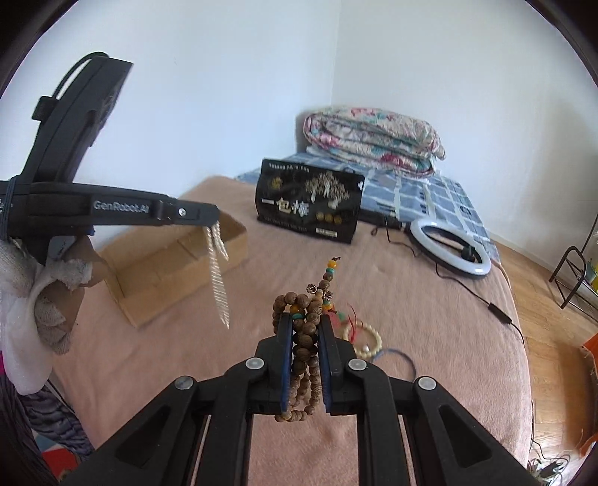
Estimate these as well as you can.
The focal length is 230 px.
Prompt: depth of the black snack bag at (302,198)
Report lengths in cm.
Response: 49.4

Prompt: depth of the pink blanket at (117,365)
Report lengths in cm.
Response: 22.8

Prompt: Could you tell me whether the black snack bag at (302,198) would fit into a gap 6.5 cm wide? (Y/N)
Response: N

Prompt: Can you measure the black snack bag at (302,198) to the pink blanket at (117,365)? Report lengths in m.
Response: 0.476

